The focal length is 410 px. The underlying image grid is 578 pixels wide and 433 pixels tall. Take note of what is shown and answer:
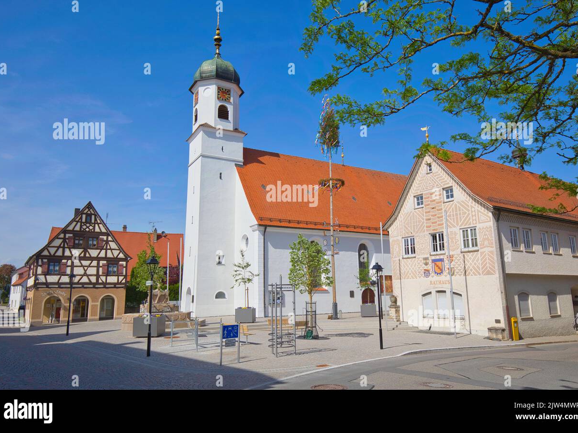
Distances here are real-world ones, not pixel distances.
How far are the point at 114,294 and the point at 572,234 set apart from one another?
36.8m

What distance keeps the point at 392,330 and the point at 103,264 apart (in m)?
27.2

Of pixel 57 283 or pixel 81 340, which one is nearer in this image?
pixel 81 340

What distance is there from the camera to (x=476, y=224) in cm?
2175

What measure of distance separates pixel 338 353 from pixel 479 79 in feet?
34.7

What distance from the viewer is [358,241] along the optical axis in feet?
123

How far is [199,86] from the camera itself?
3734 cm

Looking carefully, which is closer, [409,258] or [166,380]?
[166,380]

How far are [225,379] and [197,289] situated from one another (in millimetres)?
22960

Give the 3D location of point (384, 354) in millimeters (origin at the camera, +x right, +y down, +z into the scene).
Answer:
(3409, 4904, 14545)

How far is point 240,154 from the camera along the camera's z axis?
37.8 metres

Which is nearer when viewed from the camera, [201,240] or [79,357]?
[79,357]

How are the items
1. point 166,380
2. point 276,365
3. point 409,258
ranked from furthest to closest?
point 409,258 > point 276,365 > point 166,380

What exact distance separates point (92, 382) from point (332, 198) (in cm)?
2613

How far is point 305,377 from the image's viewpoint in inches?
411

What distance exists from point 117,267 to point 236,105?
18.9 meters

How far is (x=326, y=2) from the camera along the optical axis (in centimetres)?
650

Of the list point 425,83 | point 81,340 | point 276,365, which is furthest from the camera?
point 81,340

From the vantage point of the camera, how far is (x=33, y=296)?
1344 inches

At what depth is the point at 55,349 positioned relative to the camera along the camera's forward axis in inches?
694

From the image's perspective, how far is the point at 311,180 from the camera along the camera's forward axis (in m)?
40.9

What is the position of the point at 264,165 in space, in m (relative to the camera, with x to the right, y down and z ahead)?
(-2.32, -4.91, 39.58)

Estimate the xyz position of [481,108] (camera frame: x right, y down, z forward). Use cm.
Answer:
(382, -214, 807)
